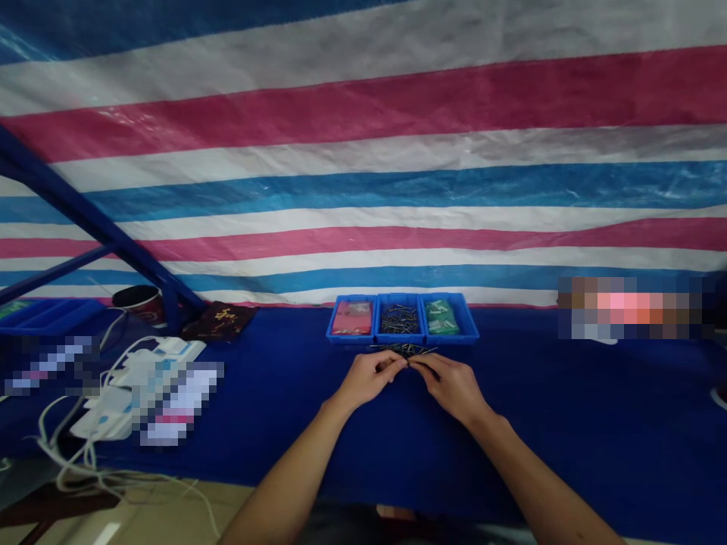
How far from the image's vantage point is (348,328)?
0.491 meters

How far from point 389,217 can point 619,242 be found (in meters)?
0.425

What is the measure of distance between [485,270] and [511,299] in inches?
5.64

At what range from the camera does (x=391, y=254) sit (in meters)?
0.516

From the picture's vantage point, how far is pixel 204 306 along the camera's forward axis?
643 mm

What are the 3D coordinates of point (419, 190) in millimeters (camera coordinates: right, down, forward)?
(92, -176, 384)

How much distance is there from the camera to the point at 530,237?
420 millimetres

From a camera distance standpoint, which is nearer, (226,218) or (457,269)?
(226,218)

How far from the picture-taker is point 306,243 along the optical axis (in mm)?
499

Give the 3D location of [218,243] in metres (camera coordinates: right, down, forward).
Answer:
(-0.302, -0.080, 0.495)

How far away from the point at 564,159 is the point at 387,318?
1.507 feet

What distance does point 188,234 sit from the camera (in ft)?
1.562

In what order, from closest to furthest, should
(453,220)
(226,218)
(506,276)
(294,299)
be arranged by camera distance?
(453,220) → (226,218) → (506,276) → (294,299)

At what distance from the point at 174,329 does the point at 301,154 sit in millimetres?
625

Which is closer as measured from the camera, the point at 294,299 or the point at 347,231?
the point at 347,231

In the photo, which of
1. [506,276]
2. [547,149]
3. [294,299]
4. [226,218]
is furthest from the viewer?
[294,299]

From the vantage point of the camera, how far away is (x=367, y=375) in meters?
0.382

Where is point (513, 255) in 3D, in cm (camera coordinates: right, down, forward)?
(30.4, -4.6, 47.9)

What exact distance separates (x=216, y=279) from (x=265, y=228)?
24.0 cm

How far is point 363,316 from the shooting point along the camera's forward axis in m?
0.512

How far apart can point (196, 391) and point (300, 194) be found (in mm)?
524

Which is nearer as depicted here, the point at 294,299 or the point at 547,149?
the point at 547,149

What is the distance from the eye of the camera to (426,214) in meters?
0.417
